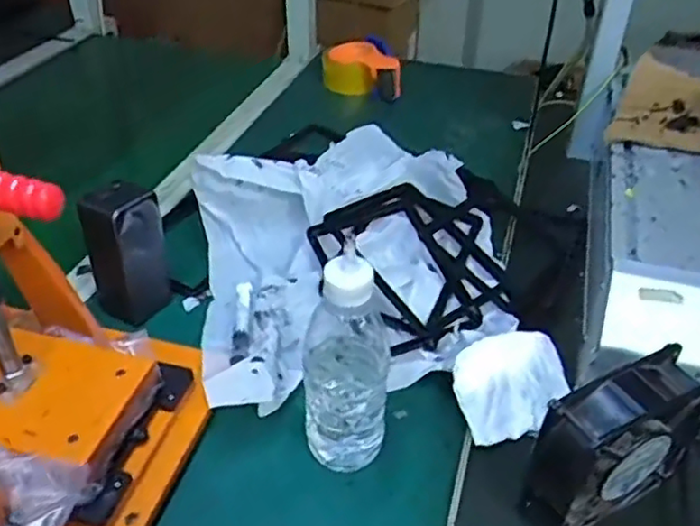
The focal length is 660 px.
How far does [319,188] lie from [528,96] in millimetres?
424

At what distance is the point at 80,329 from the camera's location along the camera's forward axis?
570 mm

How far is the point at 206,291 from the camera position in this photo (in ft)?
2.218

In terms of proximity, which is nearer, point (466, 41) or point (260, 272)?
point (260, 272)

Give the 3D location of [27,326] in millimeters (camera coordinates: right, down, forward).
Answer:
(-282, 55, 572)

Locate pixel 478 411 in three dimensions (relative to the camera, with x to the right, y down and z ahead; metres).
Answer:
(0.103, 0.119, 0.525)

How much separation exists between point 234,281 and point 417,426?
244 mm

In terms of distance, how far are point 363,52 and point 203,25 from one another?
134.7 cm

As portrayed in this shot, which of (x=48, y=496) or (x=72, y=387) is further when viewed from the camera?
(x=72, y=387)

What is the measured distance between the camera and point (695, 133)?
679 mm

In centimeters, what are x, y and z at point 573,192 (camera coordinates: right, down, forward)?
(27.2, -8.6, 79.8)

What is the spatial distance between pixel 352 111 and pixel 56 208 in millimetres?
744

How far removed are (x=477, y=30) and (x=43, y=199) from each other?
230.2cm

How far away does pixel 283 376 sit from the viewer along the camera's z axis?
1.882 feet

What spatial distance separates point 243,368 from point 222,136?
0.508 meters

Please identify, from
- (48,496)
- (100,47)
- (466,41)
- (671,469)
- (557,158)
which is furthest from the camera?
(466,41)

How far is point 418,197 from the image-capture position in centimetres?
70.6

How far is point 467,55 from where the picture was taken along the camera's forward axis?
2541 millimetres

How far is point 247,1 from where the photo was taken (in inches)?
81.56

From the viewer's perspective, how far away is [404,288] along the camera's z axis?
2.087 ft

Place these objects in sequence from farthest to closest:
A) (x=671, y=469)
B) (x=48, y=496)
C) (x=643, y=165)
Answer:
(x=643, y=165) > (x=671, y=469) > (x=48, y=496)

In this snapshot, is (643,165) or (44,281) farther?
(643,165)

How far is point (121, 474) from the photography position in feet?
1.535
